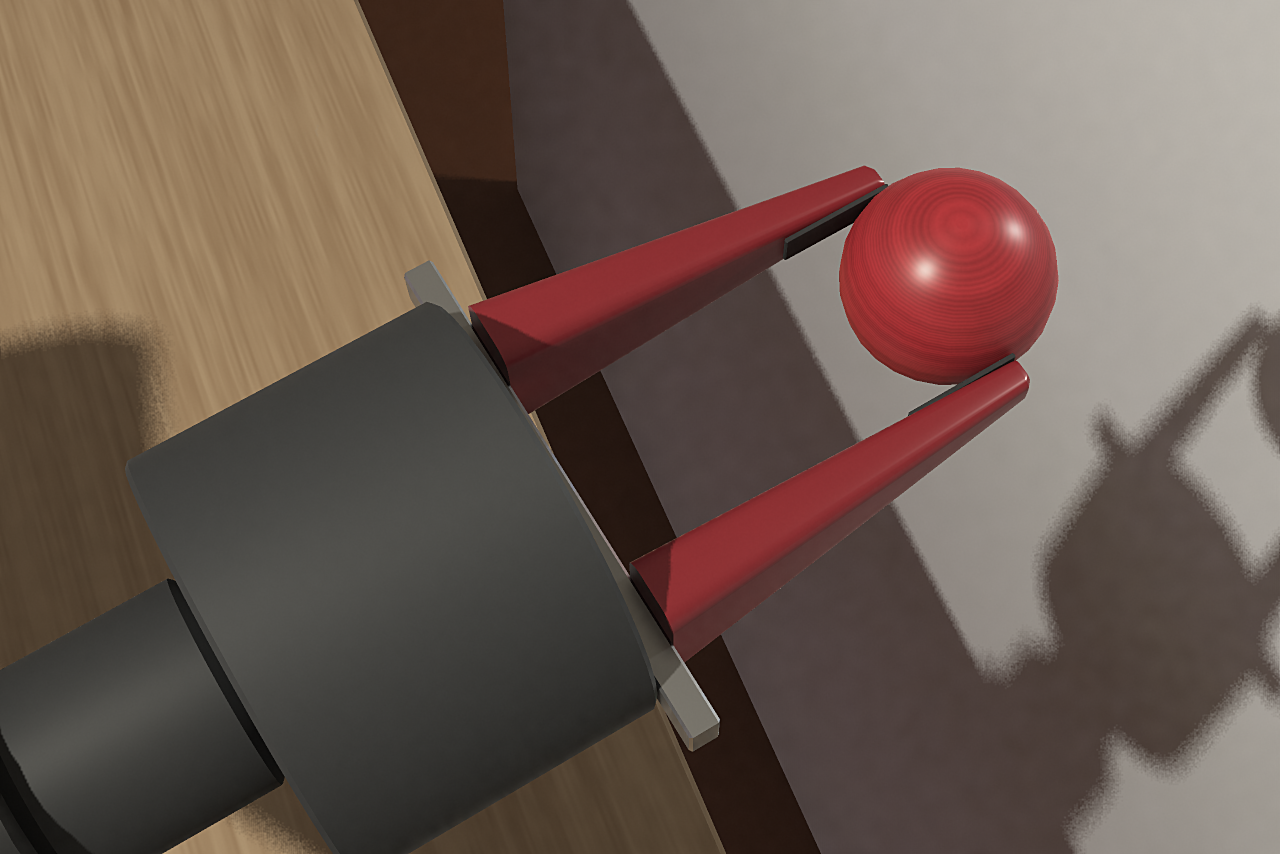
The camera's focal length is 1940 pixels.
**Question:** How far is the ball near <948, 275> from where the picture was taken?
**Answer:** Looking through the camera, the ball near <948, 275> is about 33.8 centimeters away.

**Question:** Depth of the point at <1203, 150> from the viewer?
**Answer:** Looking through the camera, the point at <1203, 150> is about 61.5 centimeters away.

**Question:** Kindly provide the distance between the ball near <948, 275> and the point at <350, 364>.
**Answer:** The distance separating the ball near <948, 275> and the point at <350, 364> is roughly 10.4 centimeters.

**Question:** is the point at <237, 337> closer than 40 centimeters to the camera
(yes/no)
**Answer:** No.

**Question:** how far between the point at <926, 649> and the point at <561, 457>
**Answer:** A straight line from the point at <926, 649> to the point at <561, 457> would be 64.1 centimeters long.

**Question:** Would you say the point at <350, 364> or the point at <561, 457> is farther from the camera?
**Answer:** Between the point at <350, 364> and the point at <561, 457>, the more distant from the lens is the point at <561, 457>.

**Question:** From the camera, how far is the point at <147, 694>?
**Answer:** In this image, the depth of the point at <147, 694> is roughly 30.9 centimeters.

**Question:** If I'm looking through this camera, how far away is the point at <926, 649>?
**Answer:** Relative to the camera, the point at <926, 649> sits at a depth of 106.0 centimeters.

